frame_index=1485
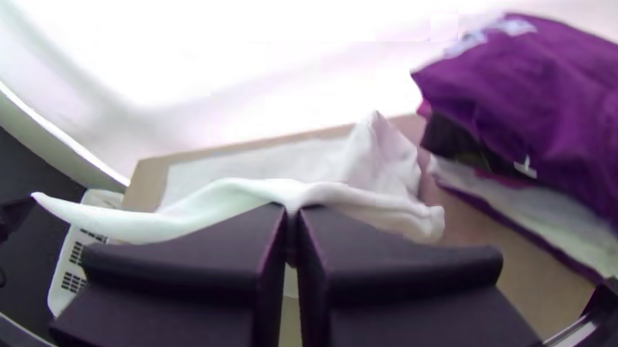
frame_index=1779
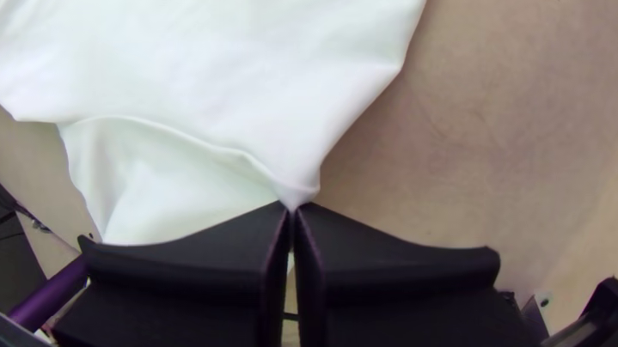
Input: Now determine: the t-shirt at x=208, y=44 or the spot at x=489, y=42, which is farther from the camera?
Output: The t-shirt at x=208, y=44
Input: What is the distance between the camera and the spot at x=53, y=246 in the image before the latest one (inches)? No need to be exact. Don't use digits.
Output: Forty-four inches
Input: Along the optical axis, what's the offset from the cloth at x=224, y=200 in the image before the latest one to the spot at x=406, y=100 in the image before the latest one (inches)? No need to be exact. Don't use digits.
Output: Fourteen inches
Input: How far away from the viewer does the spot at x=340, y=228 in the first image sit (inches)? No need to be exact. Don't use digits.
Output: Three inches
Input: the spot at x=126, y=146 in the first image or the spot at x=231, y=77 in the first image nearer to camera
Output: The spot at x=231, y=77 in the first image
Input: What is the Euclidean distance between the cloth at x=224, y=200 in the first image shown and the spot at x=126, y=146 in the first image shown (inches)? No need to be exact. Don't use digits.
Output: Thirty-eight inches
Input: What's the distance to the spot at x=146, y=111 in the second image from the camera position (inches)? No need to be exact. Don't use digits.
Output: Six inches
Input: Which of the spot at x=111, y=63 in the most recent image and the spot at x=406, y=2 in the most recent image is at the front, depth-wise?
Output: The spot at x=406, y=2 in the most recent image
